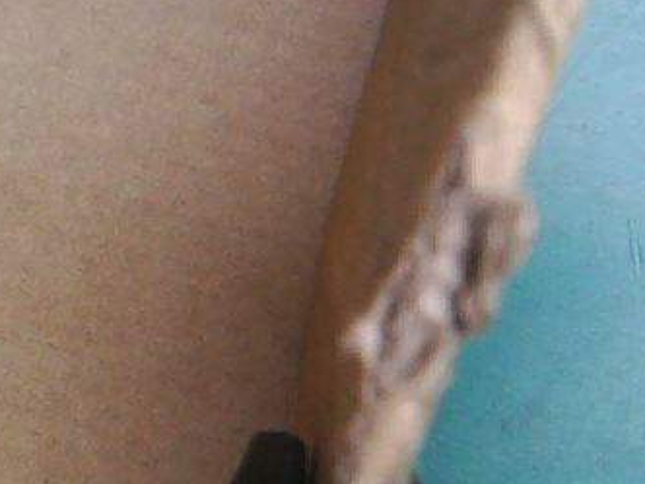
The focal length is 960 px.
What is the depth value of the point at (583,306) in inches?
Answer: 6.5 inches.
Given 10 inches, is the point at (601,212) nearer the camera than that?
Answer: Yes.
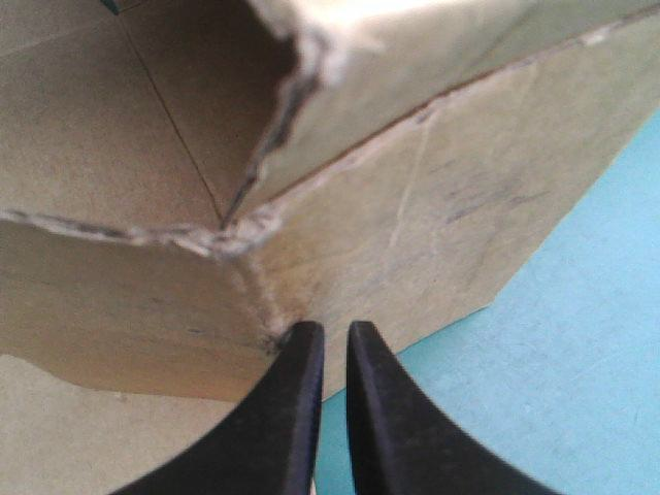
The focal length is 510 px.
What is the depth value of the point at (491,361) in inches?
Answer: 9.3 inches.
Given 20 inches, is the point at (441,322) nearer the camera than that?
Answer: Yes.
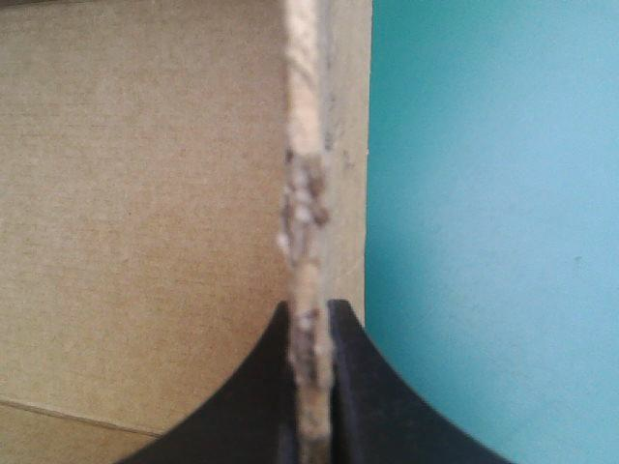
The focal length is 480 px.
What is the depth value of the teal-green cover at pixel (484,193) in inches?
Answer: 12.2 inches.
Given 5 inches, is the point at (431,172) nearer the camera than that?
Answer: No.
